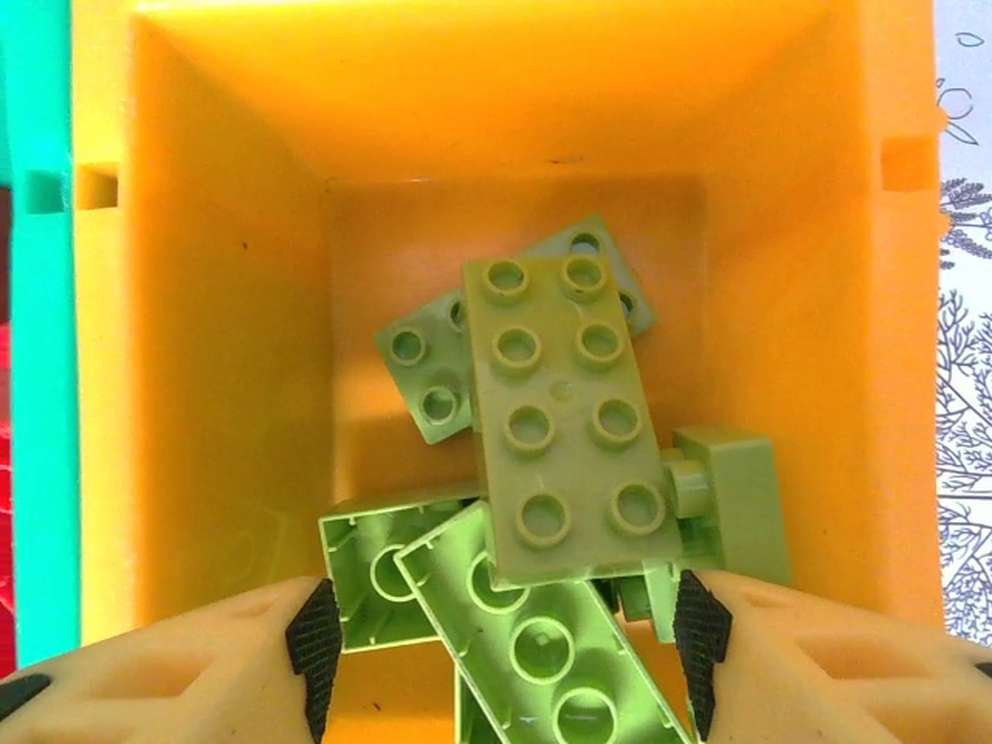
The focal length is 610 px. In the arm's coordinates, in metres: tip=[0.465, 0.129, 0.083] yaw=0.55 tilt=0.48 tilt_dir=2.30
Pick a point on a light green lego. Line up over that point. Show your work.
Light green lego: pixel (549, 665)
Spot straight below the gripper: (511, 590)
Offset right in the image: about 0.006 m
Offset up in the image: about -0.023 m
Image right, in the arm's axes = (cos(yaw), sin(yaw)) = (cos(0.55), sin(0.55)) = (0.853, 0.523)
Image up, in the arm's axes = (-sin(yaw), cos(yaw)) = (-0.523, 0.853)
Move = offset right * image right + offset up * image up = 0.006 * (0.853, 0.523) + (-0.023) * (-0.523, 0.853) = (0.017, -0.016) m
New position = tip + move = (0.465, 0.129) + (0.017, -0.016) = (0.482, 0.113) m
Distance to move = sqrt(0.017^2 + (-0.016)^2) = 0.023 m
Already lined up (within 0.02 m)? 0.023 >= 0.02, so no
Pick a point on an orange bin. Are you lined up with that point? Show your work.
Orange bin: pixel (298, 166)
Spot straight below the gripper: (511, 590)
Offset right in the image: about -0.049 m
Offset up in the image: about 0.084 m
Image right, in the arm's axes = (cos(yaw), sin(yaw)) = (cos(0.55), sin(0.55)) = (0.853, 0.523)
Image up, in the arm's axes = (-sin(yaw), cos(yaw)) = (-0.523, 0.853)
Move = offset right * image right + offset up * image up = -0.049 * (0.853, 0.523) + 0.084 * (-0.523, 0.853) = (-0.086, 0.046) m
New position = tip + move = (0.465, 0.129) + (-0.086, 0.046) = (0.379, 0.175) m
Distance to move = sqrt((-0.086)^2 + 0.046^2) = 0.098 m
Lined up (within 0.02 m)? 0.098 >= 0.02, so no
